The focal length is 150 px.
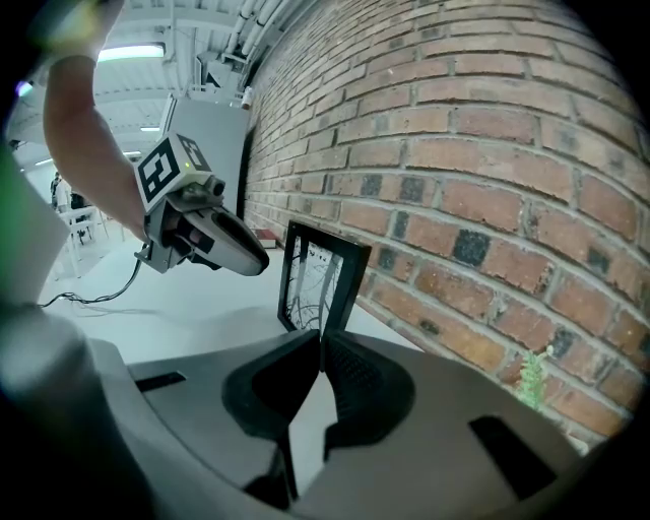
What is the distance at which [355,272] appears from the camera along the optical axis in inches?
4.71

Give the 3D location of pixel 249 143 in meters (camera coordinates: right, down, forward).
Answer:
(-0.585, -0.867, 0.950)

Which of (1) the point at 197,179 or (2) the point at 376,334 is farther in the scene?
(2) the point at 376,334

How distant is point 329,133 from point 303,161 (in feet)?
0.405

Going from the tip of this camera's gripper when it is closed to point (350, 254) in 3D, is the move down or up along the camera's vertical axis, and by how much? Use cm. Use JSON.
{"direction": "up", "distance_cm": 5.5}

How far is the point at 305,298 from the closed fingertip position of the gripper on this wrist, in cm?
7.0

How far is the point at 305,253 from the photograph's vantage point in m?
0.168

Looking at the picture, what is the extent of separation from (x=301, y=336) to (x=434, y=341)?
21.7 cm

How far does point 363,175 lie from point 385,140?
75 mm

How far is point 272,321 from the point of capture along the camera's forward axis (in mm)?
223

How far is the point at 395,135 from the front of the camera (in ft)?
0.677

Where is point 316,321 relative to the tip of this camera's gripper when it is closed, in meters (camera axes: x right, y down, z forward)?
(-0.003, 0.017, 0.054)

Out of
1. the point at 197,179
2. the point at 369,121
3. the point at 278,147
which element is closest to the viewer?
the point at 197,179

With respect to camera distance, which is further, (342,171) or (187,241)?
(342,171)

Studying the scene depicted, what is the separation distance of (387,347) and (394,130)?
0.307 meters

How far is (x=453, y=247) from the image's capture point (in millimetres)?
169

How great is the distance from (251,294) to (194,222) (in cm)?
18.2

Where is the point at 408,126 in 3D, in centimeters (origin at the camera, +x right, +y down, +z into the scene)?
(13.4, -21.1, 18.6)

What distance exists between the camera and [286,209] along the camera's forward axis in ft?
1.664

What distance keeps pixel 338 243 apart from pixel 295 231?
0.073 m

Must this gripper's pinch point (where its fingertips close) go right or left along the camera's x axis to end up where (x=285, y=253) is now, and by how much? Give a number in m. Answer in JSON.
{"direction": "left", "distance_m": 0.046}

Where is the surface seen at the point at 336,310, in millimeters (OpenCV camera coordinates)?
(10, 48, 135)

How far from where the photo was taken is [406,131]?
191mm

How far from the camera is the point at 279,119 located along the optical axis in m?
0.538

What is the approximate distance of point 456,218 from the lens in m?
0.162

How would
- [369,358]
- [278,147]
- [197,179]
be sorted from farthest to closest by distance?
[278,147]
[197,179]
[369,358]

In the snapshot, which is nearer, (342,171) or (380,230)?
(380,230)
